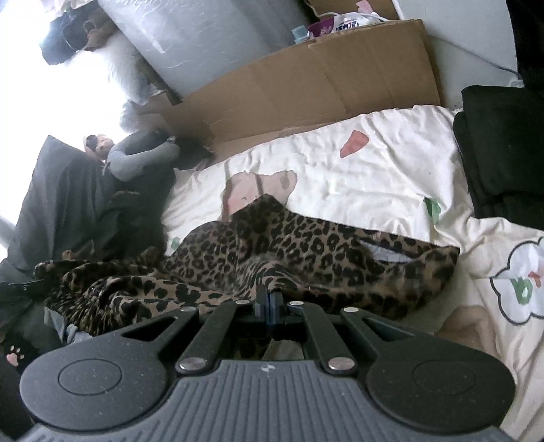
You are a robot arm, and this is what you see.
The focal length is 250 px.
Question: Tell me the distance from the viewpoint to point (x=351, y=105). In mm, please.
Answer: 513 mm

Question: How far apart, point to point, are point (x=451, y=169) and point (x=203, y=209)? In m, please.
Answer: 0.534 m

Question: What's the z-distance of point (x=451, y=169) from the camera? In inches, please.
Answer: 12.0 in

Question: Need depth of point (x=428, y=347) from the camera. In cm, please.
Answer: 5.8 cm

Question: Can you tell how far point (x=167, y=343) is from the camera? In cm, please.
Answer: 6.4 cm

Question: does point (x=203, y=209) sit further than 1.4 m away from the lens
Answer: no

